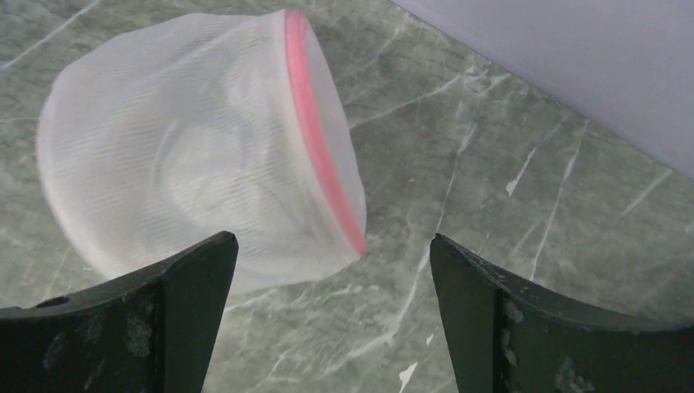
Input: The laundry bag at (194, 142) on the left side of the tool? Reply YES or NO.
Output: YES
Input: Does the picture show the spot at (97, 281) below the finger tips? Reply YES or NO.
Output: YES
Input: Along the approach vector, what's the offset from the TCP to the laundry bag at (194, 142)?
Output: Roughly 6.1 cm
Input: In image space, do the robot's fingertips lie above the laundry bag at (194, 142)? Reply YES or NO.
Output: NO
